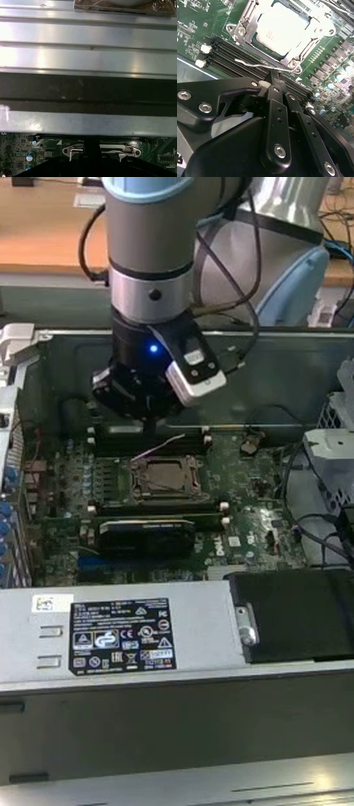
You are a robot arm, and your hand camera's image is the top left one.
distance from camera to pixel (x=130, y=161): 106 mm
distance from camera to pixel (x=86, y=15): 231 mm
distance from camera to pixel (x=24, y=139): 185 mm
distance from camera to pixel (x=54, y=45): 226 mm
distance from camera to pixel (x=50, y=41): 224 mm
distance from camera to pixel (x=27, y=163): 182 mm
